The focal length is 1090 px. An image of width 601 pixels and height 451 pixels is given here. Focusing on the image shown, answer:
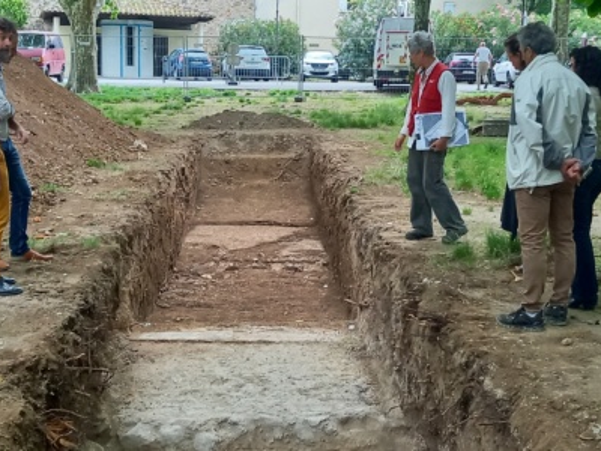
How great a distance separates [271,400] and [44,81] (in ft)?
36.1

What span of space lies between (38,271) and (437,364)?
3.13m

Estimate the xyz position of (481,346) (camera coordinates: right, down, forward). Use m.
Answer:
(1.02, 0.68, 6.15)

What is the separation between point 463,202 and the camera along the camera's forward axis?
1168 centimetres

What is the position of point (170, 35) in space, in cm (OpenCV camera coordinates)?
(-591, -864, 4933)

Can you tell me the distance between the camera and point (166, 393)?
25.9 ft

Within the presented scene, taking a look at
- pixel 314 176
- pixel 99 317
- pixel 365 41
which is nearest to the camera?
pixel 99 317

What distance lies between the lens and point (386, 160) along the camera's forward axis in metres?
15.3

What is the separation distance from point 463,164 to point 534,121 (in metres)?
8.57

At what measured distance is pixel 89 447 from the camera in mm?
6685

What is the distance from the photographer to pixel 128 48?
4722 centimetres

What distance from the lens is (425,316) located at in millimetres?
7062

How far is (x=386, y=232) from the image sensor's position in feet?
32.4

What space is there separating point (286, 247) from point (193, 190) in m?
3.17

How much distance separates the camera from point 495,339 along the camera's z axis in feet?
20.7

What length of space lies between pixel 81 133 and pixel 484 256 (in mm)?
8612

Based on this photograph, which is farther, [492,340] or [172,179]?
[172,179]

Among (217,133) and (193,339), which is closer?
(193,339)

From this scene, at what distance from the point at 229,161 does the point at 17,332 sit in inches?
492

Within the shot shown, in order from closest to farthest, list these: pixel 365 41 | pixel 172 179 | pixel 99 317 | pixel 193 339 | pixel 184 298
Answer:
pixel 99 317 → pixel 193 339 → pixel 184 298 → pixel 172 179 → pixel 365 41

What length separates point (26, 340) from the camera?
6.17m

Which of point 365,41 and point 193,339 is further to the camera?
point 365,41

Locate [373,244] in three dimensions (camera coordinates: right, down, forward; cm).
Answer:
(65, 17, 976)
